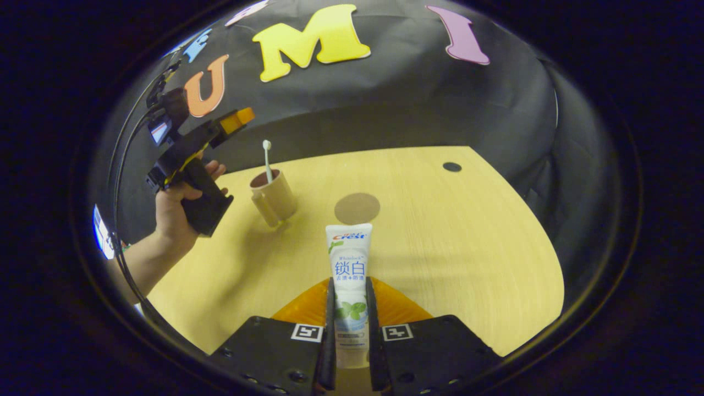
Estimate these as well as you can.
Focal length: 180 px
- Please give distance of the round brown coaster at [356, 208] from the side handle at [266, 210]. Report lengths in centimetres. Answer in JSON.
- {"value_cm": 18.7}
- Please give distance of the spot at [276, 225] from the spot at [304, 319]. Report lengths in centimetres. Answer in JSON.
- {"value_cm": 32.5}
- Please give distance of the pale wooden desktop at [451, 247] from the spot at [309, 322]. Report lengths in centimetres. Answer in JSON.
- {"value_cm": 26.7}
